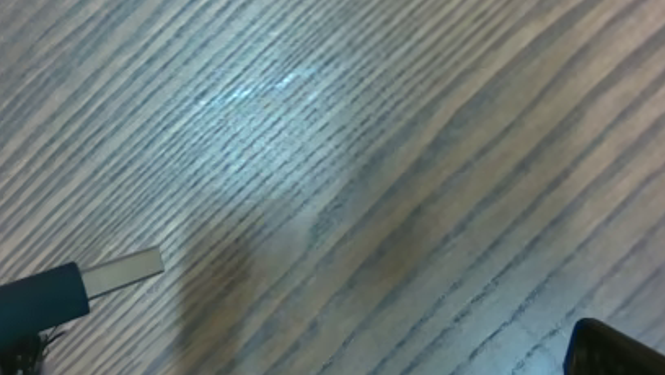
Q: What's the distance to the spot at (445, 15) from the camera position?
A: Roughly 16.1 centimeters.
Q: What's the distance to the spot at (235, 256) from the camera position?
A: Roughly 16.5 centimeters.
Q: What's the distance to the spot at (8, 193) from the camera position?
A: Roughly 16.5 centimeters.
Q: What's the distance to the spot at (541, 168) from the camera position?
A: Roughly 16.3 centimeters.
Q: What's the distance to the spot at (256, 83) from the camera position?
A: Roughly 16.3 centimeters.
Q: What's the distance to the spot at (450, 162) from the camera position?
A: Roughly 16.3 centimeters.
